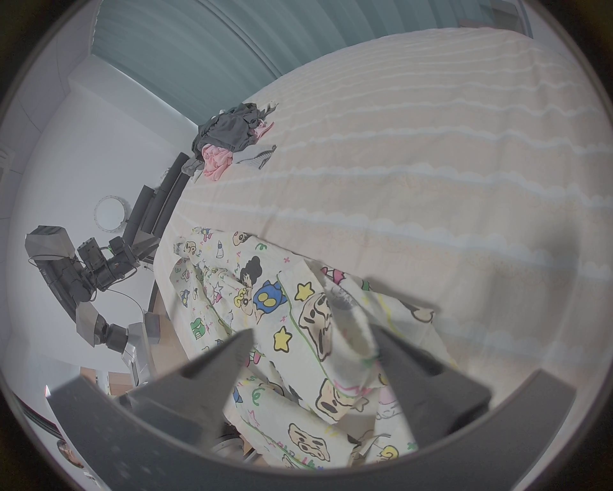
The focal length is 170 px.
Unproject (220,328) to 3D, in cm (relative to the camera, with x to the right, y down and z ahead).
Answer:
(-12.9, 12.5, 21.8)

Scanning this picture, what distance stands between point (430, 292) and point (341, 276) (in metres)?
0.086

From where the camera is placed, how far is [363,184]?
0.629 ft

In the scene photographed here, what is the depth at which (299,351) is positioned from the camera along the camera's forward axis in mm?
110

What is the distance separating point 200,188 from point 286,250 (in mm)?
645

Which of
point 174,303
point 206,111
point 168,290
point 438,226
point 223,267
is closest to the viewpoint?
point 438,226

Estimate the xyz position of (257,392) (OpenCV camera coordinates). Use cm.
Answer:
(-5.2, 15.8, 13.9)

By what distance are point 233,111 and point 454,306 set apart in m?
0.852

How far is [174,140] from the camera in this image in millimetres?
1637

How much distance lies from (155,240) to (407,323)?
277.1 cm

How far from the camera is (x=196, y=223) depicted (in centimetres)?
48.5

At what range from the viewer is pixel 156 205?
5.470 feet

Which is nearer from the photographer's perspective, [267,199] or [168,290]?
[267,199]

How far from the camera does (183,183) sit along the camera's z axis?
1.880 m

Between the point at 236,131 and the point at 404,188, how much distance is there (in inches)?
21.62

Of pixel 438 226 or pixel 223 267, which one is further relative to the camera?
pixel 223 267

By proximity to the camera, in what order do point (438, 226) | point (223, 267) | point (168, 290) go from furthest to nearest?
point (168, 290)
point (223, 267)
point (438, 226)

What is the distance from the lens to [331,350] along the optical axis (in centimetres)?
9.6

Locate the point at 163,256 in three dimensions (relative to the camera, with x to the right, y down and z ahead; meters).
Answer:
(-0.688, 0.055, 0.647)

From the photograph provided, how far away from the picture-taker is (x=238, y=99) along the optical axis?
129.9 cm

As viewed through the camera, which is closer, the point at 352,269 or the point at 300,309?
the point at 300,309

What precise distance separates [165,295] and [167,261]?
16.7 cm

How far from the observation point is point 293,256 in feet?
0.678
